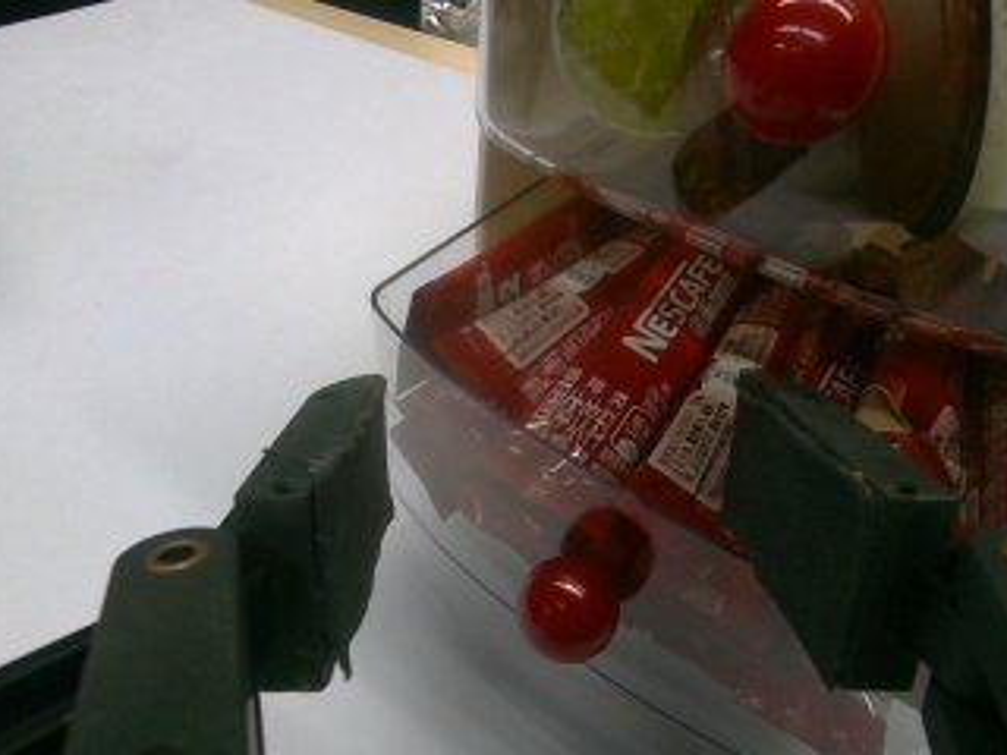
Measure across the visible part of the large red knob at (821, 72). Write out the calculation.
Real size ≈ 1.7 cm
Edges: (725, 72), (882, 72)
Size in pixels = 882 - 725 = 157 px
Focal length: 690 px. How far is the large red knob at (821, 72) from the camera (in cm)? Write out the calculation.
Depth = focal length · real size / size in pixels = 690 · 1.7 / 157 = 7.5 cm
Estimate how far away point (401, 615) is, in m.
0.172
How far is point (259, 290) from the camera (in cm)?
25.9
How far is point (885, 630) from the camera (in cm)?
6.9
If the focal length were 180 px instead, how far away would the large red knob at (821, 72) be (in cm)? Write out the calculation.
Depth = focal length · real size / size in pixels = 180 · 1.7 / 157 = 1.9 cm
